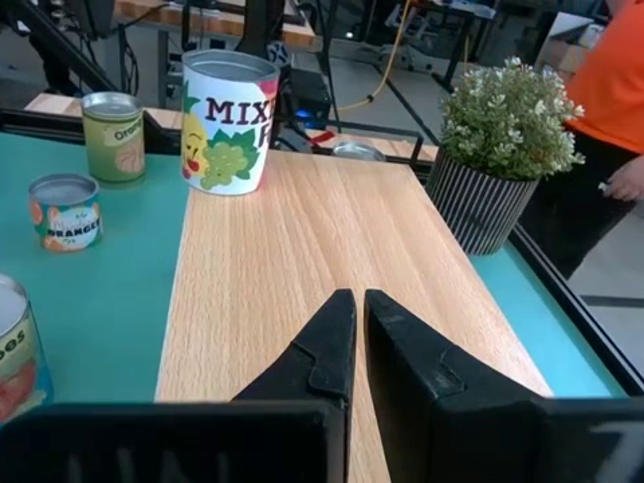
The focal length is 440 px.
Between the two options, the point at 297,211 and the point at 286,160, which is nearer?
the point at 297,211

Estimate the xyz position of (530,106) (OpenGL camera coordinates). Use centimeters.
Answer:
(23.0, 14.9, -47.6)

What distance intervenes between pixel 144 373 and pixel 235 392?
19.6 cm

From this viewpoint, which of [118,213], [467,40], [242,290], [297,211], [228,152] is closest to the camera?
[242,290]

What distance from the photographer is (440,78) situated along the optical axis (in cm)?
415.1

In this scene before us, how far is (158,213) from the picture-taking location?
20.42 inches

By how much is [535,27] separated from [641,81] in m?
4.515

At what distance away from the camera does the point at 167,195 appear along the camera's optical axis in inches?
21.72

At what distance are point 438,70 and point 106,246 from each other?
14.443ft

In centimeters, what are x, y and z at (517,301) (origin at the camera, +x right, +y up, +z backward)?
(23.3, -7.1, -51.8)

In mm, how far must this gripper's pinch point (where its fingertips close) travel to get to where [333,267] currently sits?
163

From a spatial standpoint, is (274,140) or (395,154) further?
(395,154)

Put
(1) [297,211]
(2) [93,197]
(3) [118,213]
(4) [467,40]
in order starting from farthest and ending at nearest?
(4) [467,40] > (3) [118,213] > (2) [93,197] > (1) [297,211]

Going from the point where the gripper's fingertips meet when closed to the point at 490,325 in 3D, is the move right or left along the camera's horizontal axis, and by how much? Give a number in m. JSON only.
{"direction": "right", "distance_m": 0.088}

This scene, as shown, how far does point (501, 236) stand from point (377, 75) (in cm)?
395.4

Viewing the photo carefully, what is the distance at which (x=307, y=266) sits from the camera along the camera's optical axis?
268mm

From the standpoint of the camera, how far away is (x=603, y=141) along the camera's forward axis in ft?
3.345

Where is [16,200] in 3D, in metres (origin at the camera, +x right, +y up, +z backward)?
(-0.342, 0.046, -0.487)

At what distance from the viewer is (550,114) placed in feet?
1.561

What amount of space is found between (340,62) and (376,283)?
4.350 m

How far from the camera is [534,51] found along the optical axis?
4.763 metres

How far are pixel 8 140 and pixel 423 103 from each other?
3531mm

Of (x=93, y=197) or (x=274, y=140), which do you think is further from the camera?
(x=274, y=140)

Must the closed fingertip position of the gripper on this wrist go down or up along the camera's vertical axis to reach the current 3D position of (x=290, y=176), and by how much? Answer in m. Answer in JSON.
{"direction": "up", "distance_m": 0.071}

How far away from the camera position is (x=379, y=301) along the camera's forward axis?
0.321 ft

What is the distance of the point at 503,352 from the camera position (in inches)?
9.51

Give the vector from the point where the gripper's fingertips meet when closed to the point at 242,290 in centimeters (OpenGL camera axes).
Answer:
(-5.5, -0.9, -13.2)
